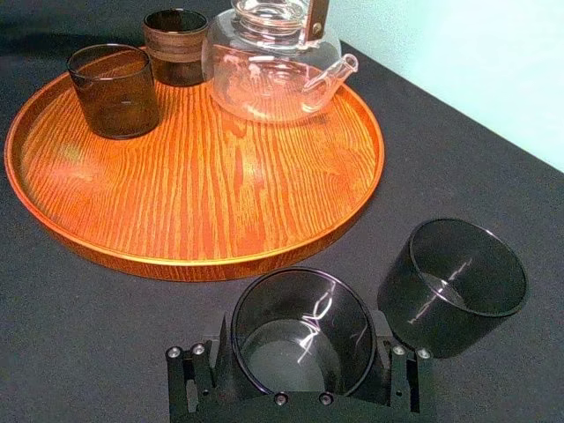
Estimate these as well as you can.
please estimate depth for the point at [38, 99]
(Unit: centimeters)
I'd estimate 32.3 centimeters.

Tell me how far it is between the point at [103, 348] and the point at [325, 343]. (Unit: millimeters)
Approximately 125 millimeters.

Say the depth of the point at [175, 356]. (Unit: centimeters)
I'd say 14.8 centimeters.

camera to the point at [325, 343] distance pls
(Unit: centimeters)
19.2 centimeters, roughly.

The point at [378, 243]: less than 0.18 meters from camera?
no

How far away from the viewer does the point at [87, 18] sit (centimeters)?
Maybe 49.2 centimeters.

